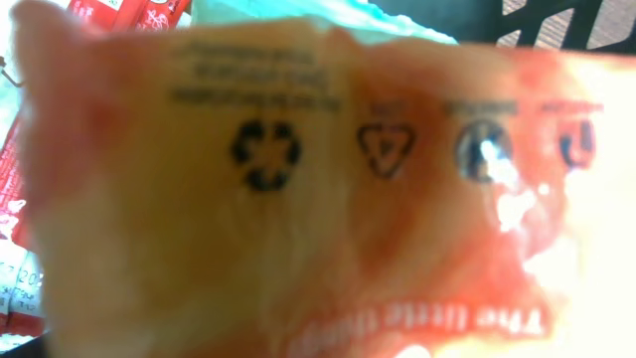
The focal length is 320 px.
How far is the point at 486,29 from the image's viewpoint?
15.9cm
